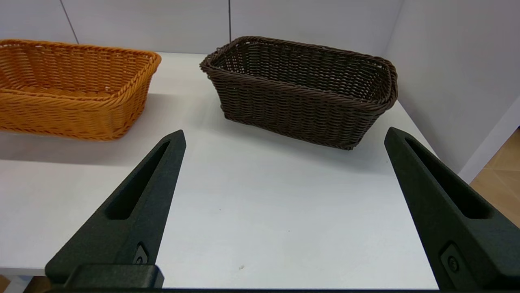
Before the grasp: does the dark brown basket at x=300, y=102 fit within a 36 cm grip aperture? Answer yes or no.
Yes
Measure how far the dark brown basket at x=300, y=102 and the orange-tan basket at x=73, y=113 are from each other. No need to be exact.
32 cm
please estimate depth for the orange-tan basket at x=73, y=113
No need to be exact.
37 cm
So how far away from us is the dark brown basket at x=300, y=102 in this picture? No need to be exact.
36 cm
